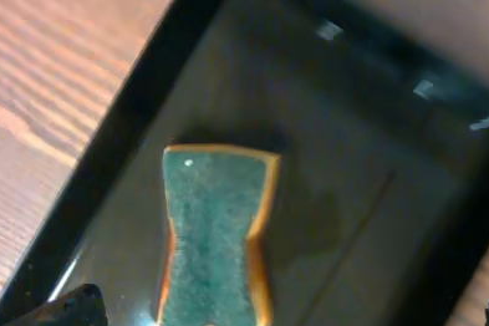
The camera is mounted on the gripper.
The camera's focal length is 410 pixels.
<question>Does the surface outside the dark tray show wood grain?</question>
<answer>Yes, it shows wood grain.</answer>
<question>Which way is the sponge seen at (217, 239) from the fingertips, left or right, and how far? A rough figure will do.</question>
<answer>left by 4 centimeters</answer>
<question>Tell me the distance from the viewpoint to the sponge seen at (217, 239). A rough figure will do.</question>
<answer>19 centimeters</answer>
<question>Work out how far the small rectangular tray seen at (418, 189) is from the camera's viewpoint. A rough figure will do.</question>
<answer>23 centimeters</answer>
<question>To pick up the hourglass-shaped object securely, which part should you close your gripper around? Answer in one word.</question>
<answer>Middle</answer>
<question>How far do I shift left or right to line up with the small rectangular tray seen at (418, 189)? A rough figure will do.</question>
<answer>right by 7 centimeters</answer>
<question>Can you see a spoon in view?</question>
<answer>No, no spoon is visible.</answer>
